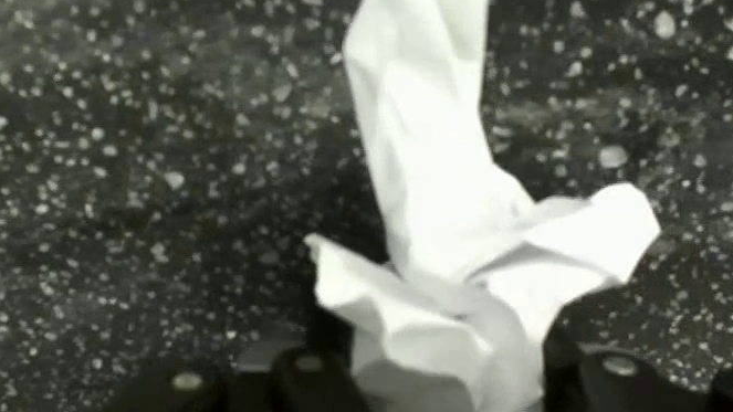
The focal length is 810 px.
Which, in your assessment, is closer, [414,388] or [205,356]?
[414,388]

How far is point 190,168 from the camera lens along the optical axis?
149 millimetres

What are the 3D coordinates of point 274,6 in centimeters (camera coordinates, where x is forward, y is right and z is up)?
(13.1, -1.5, 3.3)

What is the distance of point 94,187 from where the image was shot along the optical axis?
0.150m

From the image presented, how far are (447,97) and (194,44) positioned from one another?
0.141 ft

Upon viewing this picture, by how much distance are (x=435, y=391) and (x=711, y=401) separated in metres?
0.039

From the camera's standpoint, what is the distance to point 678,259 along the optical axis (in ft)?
0.563

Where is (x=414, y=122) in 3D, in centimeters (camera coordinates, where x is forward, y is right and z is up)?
(13.6, 0.8, 1.4)

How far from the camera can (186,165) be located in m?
0.149

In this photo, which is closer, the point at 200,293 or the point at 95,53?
the point at 95,53

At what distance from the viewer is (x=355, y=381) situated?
0.122 m

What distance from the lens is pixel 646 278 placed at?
0.572 feet

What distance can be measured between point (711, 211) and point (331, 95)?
7.8 centimetres

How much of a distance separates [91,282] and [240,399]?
65 mm

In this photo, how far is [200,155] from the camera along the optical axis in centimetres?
14.7

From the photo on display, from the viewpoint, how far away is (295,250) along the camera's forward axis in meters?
0.163

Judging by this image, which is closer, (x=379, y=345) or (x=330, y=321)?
(x=379, y=345)
